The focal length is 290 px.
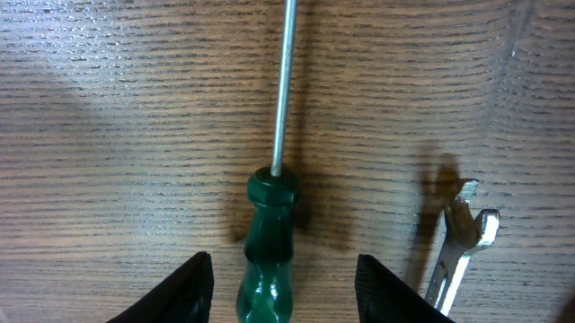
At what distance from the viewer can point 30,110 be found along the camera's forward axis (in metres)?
0.087

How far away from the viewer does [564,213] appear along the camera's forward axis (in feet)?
0.312

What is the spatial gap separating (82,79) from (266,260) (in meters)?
0.075

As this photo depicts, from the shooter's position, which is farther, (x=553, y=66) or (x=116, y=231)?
(x=116, y=231)

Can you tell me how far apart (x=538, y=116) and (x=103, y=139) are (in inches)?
5.10

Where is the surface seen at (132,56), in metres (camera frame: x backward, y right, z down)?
(-0.080, -0.042, -0.029)

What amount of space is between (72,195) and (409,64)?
0.378 ft

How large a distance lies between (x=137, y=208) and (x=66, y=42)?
54 millimetres

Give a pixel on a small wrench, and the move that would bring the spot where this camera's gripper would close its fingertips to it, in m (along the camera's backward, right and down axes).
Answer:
[460, 241], offset (0.010, 0.052, -0.011)

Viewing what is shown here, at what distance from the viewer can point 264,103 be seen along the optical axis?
0.276 ft

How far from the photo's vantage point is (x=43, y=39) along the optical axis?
79 millimetres

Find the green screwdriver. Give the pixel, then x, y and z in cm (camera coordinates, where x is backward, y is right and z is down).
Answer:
(269, 256), at (-8.7, -0.5, 2.9)

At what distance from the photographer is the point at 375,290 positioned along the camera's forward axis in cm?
7.5

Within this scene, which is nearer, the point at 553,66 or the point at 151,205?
the point at 553,66

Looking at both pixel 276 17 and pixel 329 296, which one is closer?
pixel 276 17

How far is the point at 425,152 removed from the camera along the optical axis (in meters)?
0.088

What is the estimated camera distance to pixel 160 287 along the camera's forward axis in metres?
0.068

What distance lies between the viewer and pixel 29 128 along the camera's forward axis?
3.54 inches

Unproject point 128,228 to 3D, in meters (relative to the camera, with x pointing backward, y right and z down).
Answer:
(-0.104, -0.056, 0.024)
